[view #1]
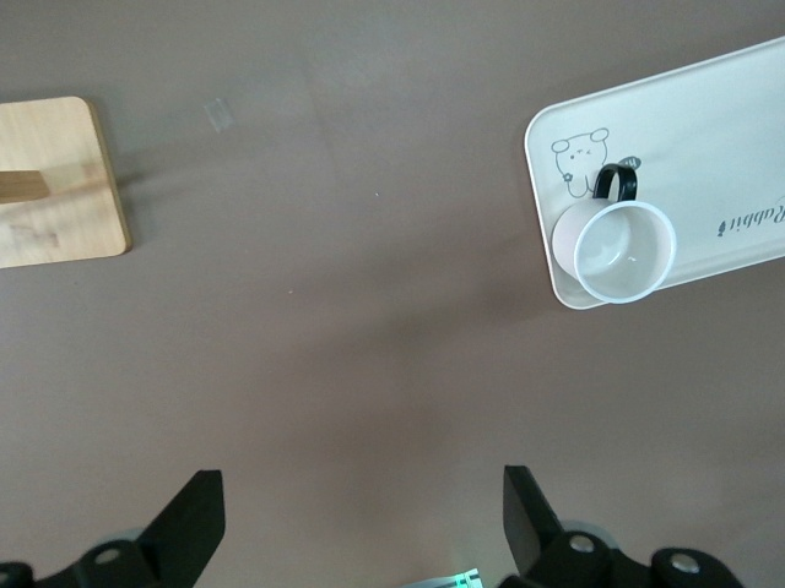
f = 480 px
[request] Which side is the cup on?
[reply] Right.
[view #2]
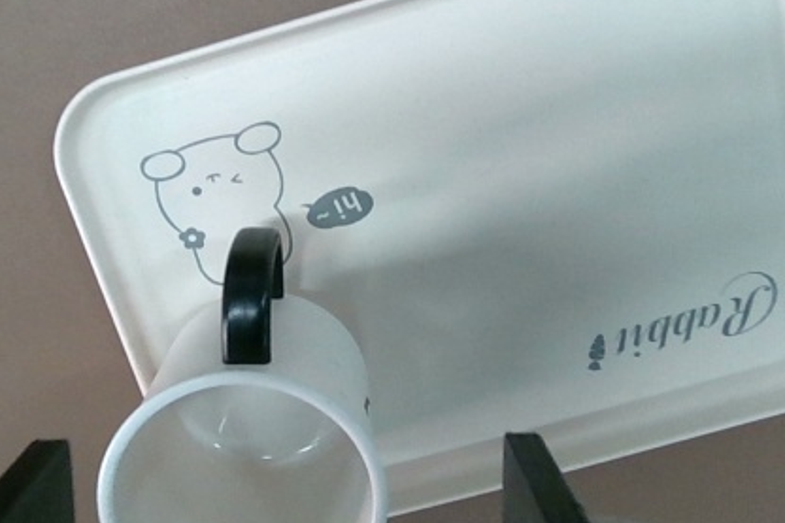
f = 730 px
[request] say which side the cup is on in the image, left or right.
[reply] Left.
